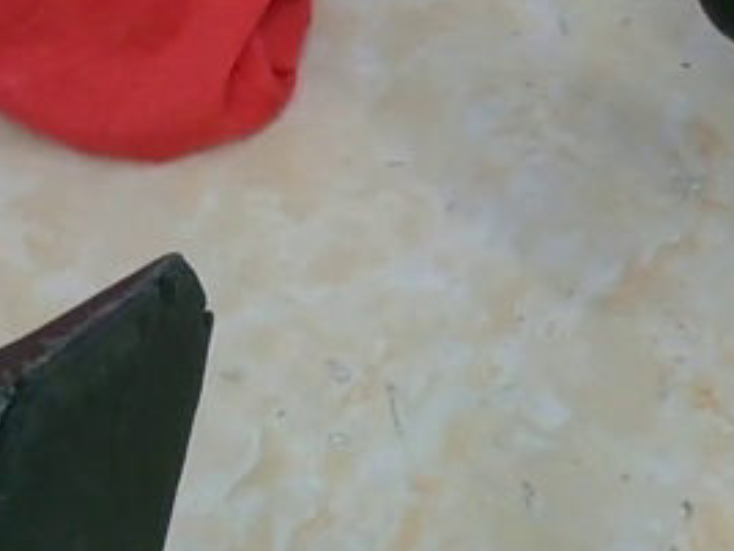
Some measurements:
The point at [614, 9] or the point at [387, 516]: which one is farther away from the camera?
The point at [614, 9], by depth.
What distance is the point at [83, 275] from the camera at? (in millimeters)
Looks like 432mm.
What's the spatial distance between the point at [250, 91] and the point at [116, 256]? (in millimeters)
Roughly 82mm in a straight line.
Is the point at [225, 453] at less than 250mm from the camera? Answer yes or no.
No
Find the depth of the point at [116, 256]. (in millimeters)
Its depth is about 434mm.
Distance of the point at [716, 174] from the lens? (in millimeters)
I'd estimate 417mm.
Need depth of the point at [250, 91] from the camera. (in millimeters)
It's 435mm away.
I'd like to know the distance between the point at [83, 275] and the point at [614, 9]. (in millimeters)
~250mm
